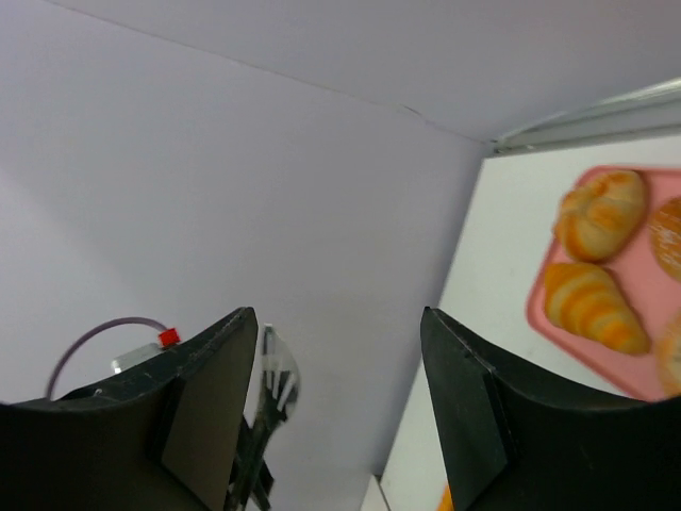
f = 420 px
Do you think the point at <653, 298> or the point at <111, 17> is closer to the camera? The point at <653, 298>.
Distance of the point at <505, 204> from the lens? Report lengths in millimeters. 693 millimetres.
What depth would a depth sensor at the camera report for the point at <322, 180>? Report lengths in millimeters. 788 millimetres.
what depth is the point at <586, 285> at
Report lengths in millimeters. 438 millimetres.
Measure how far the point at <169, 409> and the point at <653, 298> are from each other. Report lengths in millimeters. 468 millimetres.
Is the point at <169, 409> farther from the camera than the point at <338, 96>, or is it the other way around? The point at <338, 96>.
